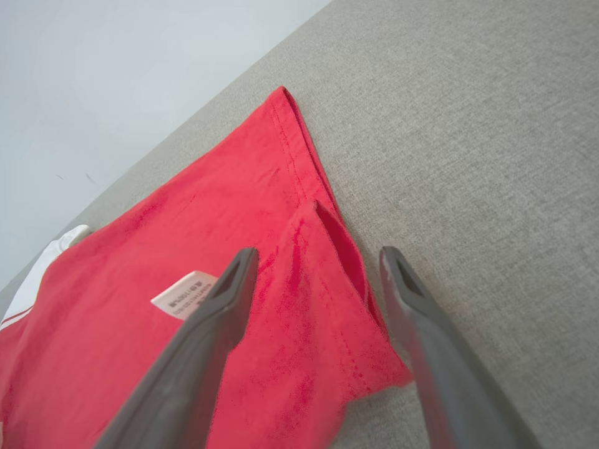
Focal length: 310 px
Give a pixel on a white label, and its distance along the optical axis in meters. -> <185, 293>, 0.134 m
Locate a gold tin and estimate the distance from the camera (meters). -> Gold tin not found
